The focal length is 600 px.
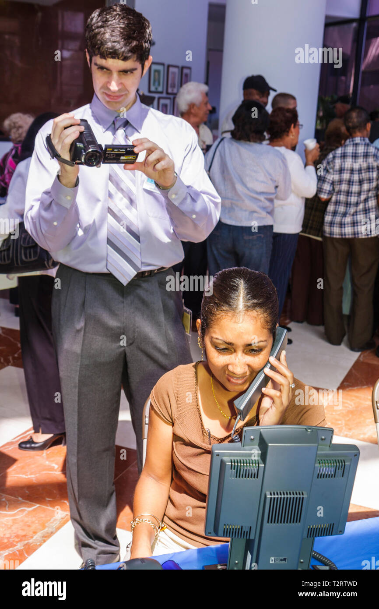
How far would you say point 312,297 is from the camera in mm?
5207

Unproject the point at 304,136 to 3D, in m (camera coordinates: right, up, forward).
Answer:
(1.05, 1.54, 5.48)

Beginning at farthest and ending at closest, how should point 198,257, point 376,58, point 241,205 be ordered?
point 376,58, point 198,257, point 241,205

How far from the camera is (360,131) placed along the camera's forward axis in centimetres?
426

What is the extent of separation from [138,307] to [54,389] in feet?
4.28

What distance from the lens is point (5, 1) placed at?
6.13 meters

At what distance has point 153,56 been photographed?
24.6 feet

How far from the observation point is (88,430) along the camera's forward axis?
81.4 inches

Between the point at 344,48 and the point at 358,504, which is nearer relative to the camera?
the point at 358,504

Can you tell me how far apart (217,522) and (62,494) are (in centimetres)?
193

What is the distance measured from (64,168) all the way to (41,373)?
1653 millimetres

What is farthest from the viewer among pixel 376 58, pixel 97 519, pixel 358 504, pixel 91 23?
pixel 376 58

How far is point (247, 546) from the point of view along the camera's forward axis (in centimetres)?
102

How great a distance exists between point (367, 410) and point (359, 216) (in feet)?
5.02

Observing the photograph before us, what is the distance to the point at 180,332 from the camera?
2092 mm

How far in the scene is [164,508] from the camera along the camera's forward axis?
1.60 meters

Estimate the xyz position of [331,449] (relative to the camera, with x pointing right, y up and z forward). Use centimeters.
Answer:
(23, -24, 99)

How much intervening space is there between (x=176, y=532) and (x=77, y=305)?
0.77m

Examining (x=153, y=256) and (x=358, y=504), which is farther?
(x=358, y=504)

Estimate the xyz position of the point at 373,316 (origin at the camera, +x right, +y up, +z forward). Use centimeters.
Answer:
(147, -10, 481)

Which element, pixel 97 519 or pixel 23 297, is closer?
pixel 97 519

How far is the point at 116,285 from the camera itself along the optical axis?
1938 millimetres

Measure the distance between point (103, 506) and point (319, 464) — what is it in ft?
4.66
